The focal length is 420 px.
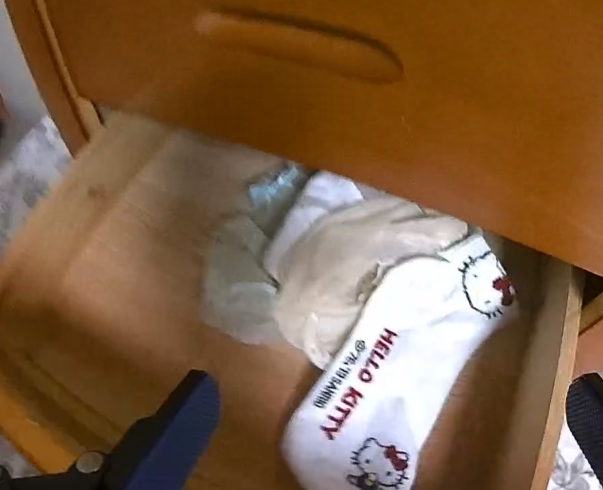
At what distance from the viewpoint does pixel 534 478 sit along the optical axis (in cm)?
15.7

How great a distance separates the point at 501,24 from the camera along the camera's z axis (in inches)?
4.11

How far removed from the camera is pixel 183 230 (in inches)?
12.33

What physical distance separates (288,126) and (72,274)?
222mm

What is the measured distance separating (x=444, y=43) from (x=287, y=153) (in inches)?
4.04

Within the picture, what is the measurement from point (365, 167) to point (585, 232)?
4.19 inches

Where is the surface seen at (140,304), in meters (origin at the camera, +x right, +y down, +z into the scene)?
(-0.118, 0.042, 0.283)

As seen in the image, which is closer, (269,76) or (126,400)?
(269,76)

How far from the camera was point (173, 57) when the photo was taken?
0.186 metres

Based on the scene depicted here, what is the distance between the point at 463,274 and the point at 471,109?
0.142 meters

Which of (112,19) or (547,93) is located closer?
(547,93)

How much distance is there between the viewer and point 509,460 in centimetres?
19.6

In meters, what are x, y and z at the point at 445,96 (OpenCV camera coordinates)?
(0.051, -0.055, 0.138)

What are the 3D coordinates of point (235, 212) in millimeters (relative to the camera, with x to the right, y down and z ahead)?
(-51, -25, 320)

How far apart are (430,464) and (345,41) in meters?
0.230

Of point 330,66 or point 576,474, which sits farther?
point 576,474

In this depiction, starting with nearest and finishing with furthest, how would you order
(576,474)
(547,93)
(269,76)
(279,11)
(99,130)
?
(547,93), (279,11), (269,76), (99,130), (576,474)

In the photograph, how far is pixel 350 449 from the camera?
221mm

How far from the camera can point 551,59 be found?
104 mm

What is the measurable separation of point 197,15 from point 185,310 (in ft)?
0.621

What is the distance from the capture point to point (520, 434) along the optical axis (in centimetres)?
20.0

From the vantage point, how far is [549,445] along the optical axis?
162 millimetres

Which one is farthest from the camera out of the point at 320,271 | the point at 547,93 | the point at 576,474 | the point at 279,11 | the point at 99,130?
the point at 576,474
